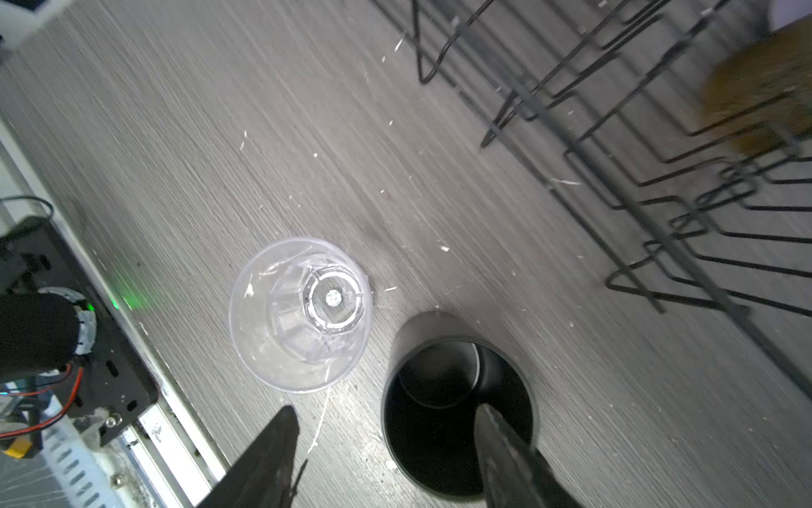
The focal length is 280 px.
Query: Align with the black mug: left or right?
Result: right
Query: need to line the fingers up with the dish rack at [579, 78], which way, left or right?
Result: right
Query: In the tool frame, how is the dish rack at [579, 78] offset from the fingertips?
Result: 150 millimetres right / 106 millimetres up / 211 millimetres forward
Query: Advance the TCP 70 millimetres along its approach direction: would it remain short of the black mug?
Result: yes
